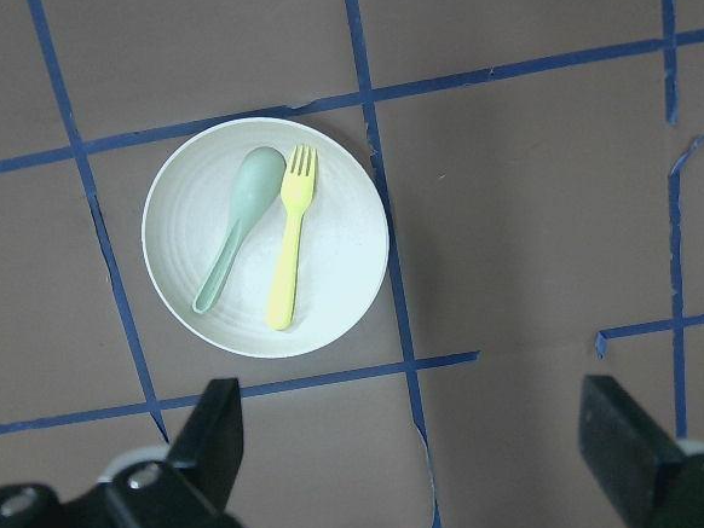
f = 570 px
Less than 64 centimetres between the lens and the surface at (397, 39)?
Answer: Yes.
I need the actual distance from the surface at (528, 429) to the surface at (303, 297), not the on-screen one. Measure in cm. Use a full sentence.
Answer: The distance separating the surface at (528, 429) and the surface at (303, 297) is roughly 24.3 centimetres.
i need the depth for the surface at (303, 297)
Measure in cm. Use a full sentence.
Answer: The surface at (303, 297) lies at roughly 49.0 centimetres from the camera.
Checking: how far is the surface at (304, 444) from my camera right now in cm? Tell me briefly.
Answer: The depth of the surface at (304, 444) is 53.5 centimetres.
distance from camera to the surface at (528, 429) in cm? Use a full sentence.
Answer: The distance between the lens and the surface at (528, 429) is 52.3 centimetres.
Quick one: the surface at (254, 506) or the surface at (558, 90), which is farther out from the camera? Use a full sentence.
Answer: Between the surface at (558, 90) and the surface at (254, 506), the more distant from the lens is the surface at (254, 506).
